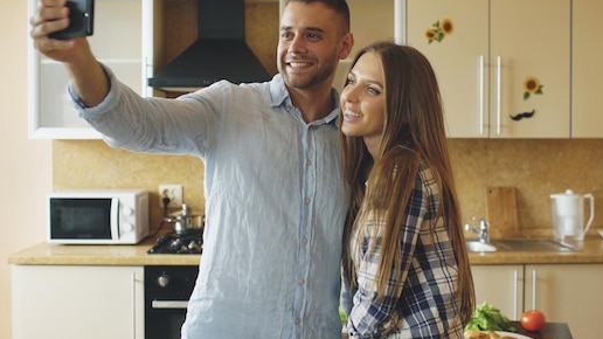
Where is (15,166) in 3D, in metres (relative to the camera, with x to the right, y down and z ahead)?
(-1.49, -0.02, 3.82)

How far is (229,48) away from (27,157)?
1224mm

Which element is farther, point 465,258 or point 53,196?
point 53,196

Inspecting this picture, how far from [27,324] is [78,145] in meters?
1.01

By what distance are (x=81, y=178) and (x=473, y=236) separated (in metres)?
2.07

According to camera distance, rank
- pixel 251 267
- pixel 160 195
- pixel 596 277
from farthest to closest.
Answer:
pixel 160 195
pixel 596 277
pixel 251 267

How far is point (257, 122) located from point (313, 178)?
0.18 meters

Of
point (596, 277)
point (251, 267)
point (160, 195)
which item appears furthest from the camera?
point (160, 195)

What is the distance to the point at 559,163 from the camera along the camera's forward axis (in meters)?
3.86

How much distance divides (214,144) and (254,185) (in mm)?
136

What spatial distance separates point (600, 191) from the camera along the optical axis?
3872 millimetres

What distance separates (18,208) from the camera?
3.82m

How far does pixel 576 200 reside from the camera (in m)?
3.62

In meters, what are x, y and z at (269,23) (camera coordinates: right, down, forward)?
(-0.17, -0.75, 3.76)

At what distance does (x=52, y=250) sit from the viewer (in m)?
3.32

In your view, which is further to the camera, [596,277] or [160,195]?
[160,195]

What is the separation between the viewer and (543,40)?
344cm

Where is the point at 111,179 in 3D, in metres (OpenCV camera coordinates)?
(-1.00, 0.05, 3.85)

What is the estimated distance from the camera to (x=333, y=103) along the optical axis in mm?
1815

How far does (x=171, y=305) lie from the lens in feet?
10.3

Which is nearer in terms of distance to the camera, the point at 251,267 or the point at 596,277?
the point at 251,267

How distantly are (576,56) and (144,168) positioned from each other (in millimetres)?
2226

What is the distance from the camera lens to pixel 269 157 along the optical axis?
1.63 meters
